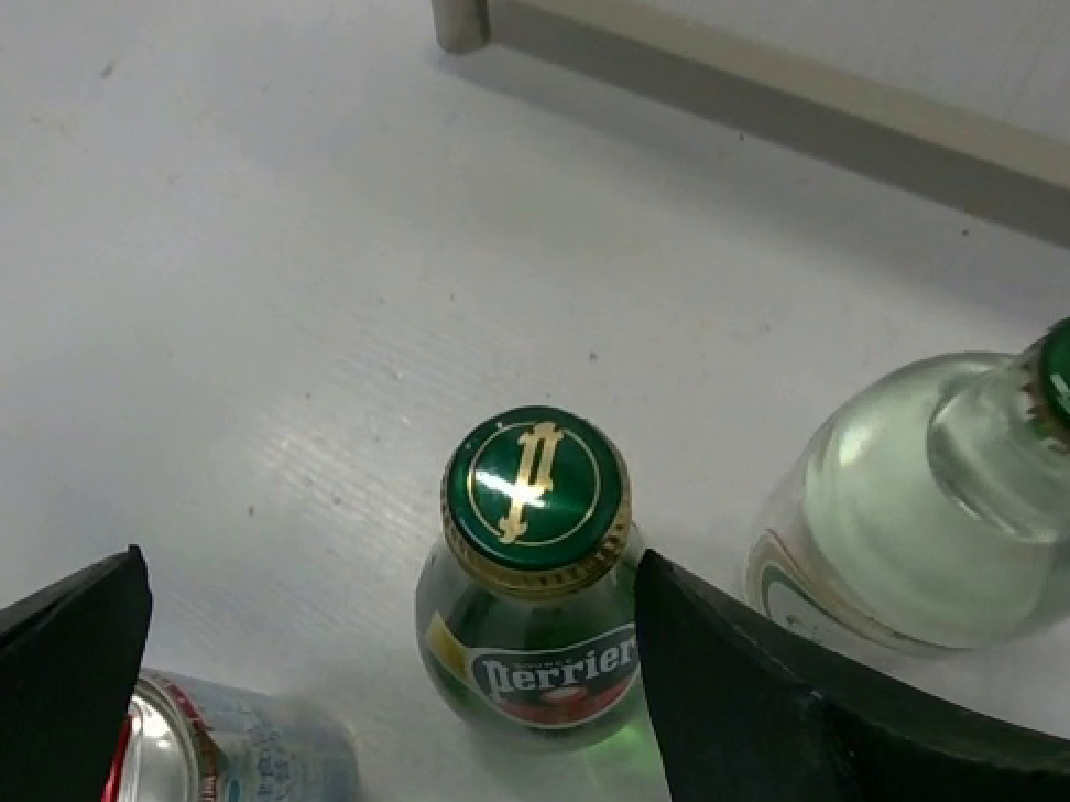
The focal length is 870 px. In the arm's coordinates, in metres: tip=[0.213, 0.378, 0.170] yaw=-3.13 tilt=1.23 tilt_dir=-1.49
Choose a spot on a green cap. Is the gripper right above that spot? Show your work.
Green cap: pixel (536, 503)
Where the gripper would land: (428, 617)
Offset right in the picture: about 0.027 m
Offset up in the picture: about 0.005 m
Picture right, in the arm's axes = (cos(yaw), sin(yaw)) = (cos(-3.13), sin(-3.13)) = (-1.000, -0.012)
Picture up, in the arm's axes = (-sin(yaw), cos(yaw)) = (0.012, -1.000)
Move = offset right * picture right + offset up * picture up = 0.027 * (-1.000, -0.012) + 0.005 * (0.012, -1.000) = (-0.027, -0.005) m
Target = tip + move = (0.213, 0.378) + (-0.027, -0.005) = (0.186, 0.373) m
Distance to move = sqrt((-0.027)^2 + (-0.005)^2) = 0.027 m
Lined up (within 0.02 m)? 0.027 >= 0.02, so no
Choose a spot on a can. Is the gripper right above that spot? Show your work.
Can: pixel (232, 783)
Where the gripper would land: (428, 617)
Offset right in the picture: about -0.045 m
Offset up in the picture: about -0.033 m
Picture right, in the arm's axes = (cos(yaw), sin(yaw)) = (cos(-3.13), sin(-3.13)) = (-1.000, -0.012)
Picture up, in the arm's axes = (-sin(yaw), cos(yaw)) = (0.012, -1.000)
Move = offset right * picture right + offset up * picture up = -0.045 * (-1.000, -0.012) + (-0.033) * (0.012, -1.000) = (0.045, 0.034) m
Target = tip + move = (0.213, 0.378) + (0.045, 0.034) = (0.258, 0.412) m
Distance to move = sqrt(0.045^2 + 0.034^2) = 0.056 m
Lined up (within 0.02 m)? 0.056 >= 0.02, so no
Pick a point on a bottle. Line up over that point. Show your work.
Bottle: pixel (936, 521)
Where the gripper would land: (428, 617)
Offset right in the picture: about 0.102 m
Offset up in the picture: about 0.015 m
Picture right, in the arm's axes = (cos(yaw), sin(yaw)) = (cos(-3.13), sin(-3.13)) = (-1.000, -0.012)
Picture up, in the arm's axes = (-sin(yaw), cos(yaw)) = (0.012, -1.000)
Move = offset right * picture right + offset up * picture up = 0.102 * (-1.000, -0.012) + 0.015 * (0.012, -1.000) = (-0.102, -0.016) m
Target = tip + move = (0.213, 0.378) + (-0.102, -0.016) = (0.111, 0.362) m
Distance to move = sqrt((-0.102)^2 + (-0.016)^2) = 0.103 m
Lined up to begin with (within 0.02 m)? 0.103 >= 0.02, so no
